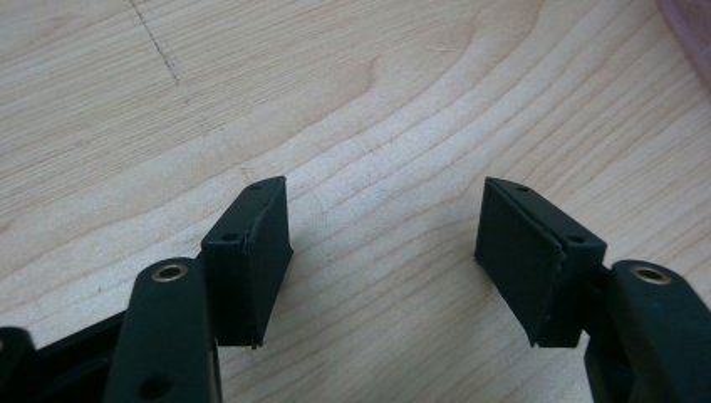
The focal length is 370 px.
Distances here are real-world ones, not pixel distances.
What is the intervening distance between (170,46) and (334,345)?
135 millimetres

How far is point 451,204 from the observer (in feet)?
0.38

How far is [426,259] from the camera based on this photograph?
106 mm

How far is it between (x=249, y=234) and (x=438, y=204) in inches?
2.58

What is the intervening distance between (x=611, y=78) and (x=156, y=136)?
0.17m

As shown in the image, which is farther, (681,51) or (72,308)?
(681,51)

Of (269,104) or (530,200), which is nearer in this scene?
(530,200)

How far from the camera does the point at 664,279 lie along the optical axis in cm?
6.1

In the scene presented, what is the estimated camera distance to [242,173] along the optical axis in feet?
0.40

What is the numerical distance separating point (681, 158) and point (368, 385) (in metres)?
0.13

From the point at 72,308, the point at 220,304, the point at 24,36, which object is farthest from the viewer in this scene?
the point at 24,36

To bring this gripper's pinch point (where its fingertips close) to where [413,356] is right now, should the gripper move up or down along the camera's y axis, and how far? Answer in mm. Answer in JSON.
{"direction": "down", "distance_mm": 33}

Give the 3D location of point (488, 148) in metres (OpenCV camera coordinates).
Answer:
(0.046, -0.018, 0.125)

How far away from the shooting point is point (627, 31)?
0.506 ft

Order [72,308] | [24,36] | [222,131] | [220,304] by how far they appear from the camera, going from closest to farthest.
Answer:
1. [220,304]
2. [72,308]
3. [222,131]
4. [24,36]

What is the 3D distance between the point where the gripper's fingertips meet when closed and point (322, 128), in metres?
0.04

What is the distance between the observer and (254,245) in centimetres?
6.8

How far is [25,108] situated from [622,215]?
0.689 feet

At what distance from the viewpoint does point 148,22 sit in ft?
0.51

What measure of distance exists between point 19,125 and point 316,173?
0.361 feet

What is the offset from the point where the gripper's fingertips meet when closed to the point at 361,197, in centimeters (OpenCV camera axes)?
(-0.8, -0.9, 0.3)

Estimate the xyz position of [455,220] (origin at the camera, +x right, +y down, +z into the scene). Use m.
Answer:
(0.031, 0.006, 0.112)

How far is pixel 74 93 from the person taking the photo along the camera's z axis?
13.7 centimetres

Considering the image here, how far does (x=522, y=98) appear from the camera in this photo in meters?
0.14

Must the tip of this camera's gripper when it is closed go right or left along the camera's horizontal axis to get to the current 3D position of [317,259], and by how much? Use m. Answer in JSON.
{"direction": "left", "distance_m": 0.021}

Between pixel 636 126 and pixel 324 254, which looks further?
pixel 636 126

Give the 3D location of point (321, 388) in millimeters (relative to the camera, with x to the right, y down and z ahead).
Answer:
(-9, 47, 90)
